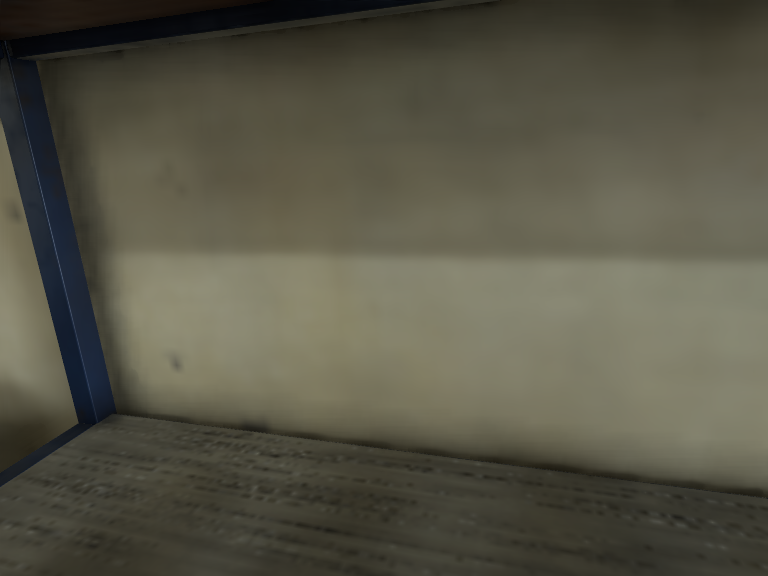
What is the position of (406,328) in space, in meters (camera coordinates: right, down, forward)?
(0.022, 0.039, 0.486)

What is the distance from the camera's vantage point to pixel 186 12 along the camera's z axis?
0.404 meters

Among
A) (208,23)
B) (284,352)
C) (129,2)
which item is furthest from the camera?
(284,352)

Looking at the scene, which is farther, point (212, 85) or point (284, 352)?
point (284, 352)

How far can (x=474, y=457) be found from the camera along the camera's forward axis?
50.5 centimetres

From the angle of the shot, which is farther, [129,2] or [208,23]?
[208,23]

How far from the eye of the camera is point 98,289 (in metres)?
0.584

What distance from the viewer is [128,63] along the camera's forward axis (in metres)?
0.490

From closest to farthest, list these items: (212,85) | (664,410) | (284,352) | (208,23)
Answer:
(208,23) → (664,410) → (212,85) → (284,352)

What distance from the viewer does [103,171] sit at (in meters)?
0.535

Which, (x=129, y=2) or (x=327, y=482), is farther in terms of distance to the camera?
(x=327, y=482)

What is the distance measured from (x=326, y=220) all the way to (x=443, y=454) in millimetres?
261

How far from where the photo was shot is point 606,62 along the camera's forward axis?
0.376m

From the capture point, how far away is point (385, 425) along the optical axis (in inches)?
20.64

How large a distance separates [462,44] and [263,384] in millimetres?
387

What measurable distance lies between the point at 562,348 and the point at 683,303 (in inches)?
3.97

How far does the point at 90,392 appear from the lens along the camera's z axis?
567 mm

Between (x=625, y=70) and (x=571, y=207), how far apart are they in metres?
0.105

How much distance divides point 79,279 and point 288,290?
0.235 metres

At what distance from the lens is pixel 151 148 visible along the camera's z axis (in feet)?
1.672

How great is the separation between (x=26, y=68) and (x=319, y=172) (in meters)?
0.301

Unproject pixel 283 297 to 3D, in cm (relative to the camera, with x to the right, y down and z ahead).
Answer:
(-10.2, 1.0, 51.5)

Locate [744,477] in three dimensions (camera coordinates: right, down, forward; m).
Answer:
(0.308, 0.162, 0.434)
